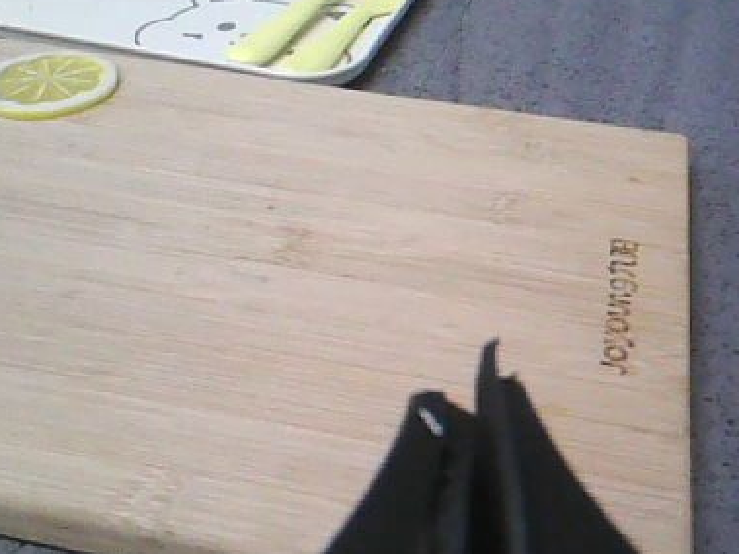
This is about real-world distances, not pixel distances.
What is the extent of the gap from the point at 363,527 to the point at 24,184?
331mm

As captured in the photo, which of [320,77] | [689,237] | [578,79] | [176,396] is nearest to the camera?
[176,396]

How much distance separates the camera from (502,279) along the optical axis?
1.108ft

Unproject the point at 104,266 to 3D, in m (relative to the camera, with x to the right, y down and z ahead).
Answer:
(-0.092, -0.004, 0.345)

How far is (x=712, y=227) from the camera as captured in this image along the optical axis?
1.276 ft

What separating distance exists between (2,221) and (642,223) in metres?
0.238

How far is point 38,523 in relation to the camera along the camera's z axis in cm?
27.3

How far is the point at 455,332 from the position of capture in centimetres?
31.7

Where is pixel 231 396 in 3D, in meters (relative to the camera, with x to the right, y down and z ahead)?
(-0.041, 0.036, 0.298)

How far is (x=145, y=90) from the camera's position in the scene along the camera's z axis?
0.437 metres

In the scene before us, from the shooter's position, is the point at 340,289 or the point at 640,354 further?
the point at 340,289

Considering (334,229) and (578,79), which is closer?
(334,229)

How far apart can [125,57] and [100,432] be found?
9.06 inches

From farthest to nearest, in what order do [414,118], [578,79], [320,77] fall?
1. [578,79]
2. [320,77]
3. [414,118]

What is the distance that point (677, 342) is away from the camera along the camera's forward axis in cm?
31.3

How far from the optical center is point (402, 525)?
0.084 metres

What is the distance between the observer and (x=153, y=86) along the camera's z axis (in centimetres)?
44.0

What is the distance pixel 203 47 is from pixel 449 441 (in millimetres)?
436

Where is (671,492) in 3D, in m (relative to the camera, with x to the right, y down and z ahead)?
(0.084, 0.060, 0.268)

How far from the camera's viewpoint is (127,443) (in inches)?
11.24

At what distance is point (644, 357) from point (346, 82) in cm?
23.4

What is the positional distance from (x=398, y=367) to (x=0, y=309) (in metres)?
0.132

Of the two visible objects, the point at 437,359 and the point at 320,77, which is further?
the point at 320,77
